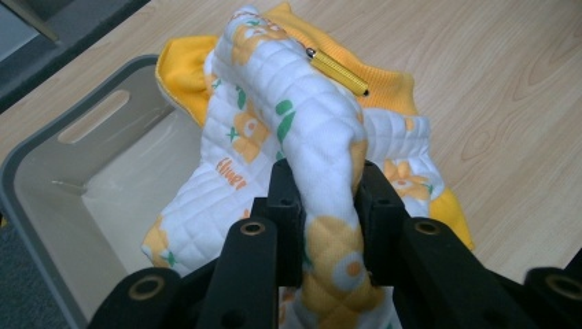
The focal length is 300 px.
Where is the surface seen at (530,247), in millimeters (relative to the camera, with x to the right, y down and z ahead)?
(234, 81, 289)

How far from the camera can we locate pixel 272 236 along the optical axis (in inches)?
2.72

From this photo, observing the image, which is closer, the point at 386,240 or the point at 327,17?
the point at 386,240

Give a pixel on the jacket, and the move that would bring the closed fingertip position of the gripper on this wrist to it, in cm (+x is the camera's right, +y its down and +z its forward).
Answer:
(302,137), offset (-0.6, -1.6, -2.4)

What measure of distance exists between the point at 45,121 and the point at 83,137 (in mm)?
134

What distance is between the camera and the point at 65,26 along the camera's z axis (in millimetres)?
1242

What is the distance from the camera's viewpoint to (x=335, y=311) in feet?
0.27

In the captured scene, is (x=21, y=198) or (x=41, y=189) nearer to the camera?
(x=21, y=198)

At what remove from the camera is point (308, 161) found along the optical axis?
8.6cm

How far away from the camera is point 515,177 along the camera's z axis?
0.31 metres

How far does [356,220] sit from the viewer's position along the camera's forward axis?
8.4 centimetres

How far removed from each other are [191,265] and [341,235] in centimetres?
6.5

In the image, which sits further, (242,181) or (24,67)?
(24,67)

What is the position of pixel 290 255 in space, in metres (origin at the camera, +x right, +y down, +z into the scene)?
(0.000, 0.025, 0.081)

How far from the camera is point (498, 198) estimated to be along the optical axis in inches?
12.04

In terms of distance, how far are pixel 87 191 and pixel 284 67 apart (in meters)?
0.35

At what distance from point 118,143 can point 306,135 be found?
0.33 meters

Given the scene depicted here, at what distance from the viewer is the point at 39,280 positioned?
3.077 feet
